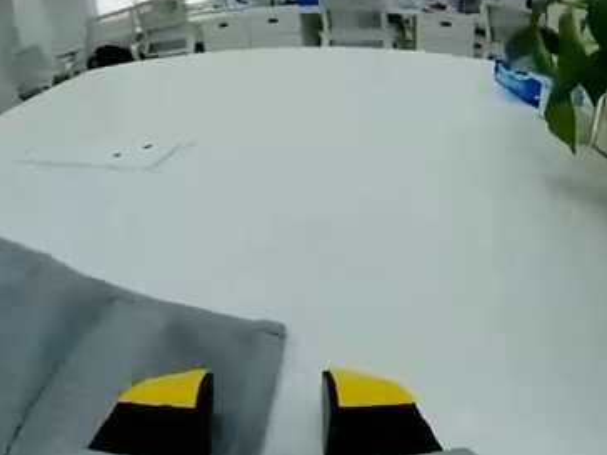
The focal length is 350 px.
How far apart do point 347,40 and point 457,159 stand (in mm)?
2280

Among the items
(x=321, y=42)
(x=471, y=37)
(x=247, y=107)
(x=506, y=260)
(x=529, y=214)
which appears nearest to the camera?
(x=506, y=260)

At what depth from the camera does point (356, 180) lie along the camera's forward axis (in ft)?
0.852

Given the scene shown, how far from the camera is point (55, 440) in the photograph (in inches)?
4.00

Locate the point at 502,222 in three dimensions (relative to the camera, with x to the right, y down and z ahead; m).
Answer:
(0.137, -0.002, 0.214)

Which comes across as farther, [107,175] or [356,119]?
[356,119]

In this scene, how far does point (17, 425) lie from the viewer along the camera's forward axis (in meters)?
0.102

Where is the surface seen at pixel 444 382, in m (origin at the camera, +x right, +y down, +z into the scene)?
(0.062, 0.066, 0.132)

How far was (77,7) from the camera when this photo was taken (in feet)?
10.033

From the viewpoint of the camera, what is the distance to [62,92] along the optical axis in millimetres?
678

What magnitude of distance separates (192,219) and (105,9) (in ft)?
18.994

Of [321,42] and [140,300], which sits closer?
[140,300]

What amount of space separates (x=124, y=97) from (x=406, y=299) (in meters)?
0.561

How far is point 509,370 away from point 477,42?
2.475m

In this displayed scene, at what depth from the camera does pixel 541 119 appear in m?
0.371

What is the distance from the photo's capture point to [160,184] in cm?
26.9

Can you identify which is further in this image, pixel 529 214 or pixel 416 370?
pixel 529 214

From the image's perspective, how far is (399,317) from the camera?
6.37 inches

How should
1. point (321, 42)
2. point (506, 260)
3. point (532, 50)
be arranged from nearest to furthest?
1. point (506, 260)
2. point (532, 50)
3. point (321, 42)

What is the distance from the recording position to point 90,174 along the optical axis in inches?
11.54

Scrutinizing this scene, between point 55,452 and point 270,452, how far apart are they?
9.2 cm

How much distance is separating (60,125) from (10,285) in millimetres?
385

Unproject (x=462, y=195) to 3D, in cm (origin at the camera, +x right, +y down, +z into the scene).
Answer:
(11.8, -2.2, 24.0)
